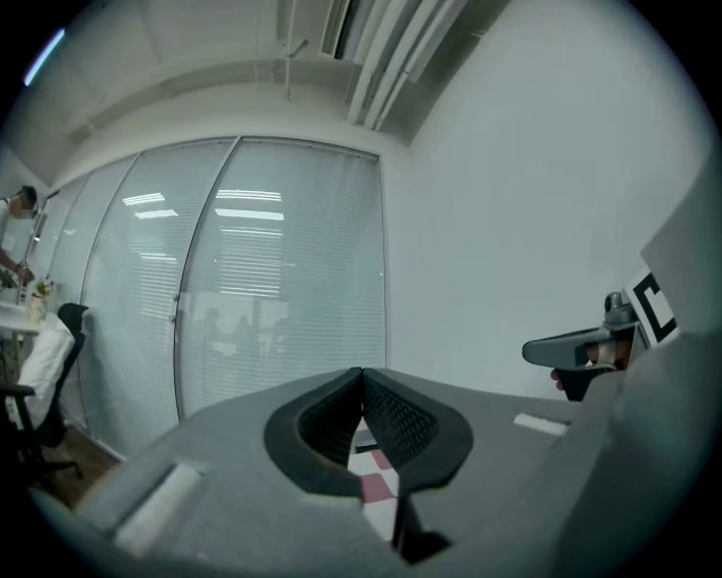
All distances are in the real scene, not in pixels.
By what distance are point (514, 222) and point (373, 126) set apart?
144.1 cm

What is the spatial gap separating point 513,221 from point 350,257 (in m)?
0.758

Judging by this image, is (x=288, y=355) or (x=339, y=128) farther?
(x=339, y=128)

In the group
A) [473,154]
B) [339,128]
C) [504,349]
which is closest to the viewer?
[504,349]

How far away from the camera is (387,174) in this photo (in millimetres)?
1098

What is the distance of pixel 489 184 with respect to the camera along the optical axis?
0.587 meters

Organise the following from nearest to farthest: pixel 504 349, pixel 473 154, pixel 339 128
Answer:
pixel 504 349, pixel 473 154, pixel 339 128

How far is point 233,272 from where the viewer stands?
716 mm

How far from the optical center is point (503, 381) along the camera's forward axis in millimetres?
486

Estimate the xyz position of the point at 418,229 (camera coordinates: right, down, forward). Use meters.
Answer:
(0.381, -0.393, 1.061)

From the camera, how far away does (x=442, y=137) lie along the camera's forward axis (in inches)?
33.15

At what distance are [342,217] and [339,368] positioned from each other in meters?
0.804

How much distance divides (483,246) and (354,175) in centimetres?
91.4

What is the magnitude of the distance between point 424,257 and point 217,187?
1.342 metres

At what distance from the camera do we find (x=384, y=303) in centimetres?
90.4

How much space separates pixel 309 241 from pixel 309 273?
17.4cm

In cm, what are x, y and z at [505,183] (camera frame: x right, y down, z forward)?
(59.3, -43.2, 51.1)

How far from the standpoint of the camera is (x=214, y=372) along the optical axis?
600 millimetres

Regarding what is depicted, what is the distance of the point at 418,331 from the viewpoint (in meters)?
0.902

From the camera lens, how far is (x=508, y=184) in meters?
0.497

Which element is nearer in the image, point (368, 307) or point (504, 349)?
point (504, 349)

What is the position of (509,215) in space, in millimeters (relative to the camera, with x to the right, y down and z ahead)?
(580, -285, 512)

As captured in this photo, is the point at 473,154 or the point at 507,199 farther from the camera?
the point at 473,154
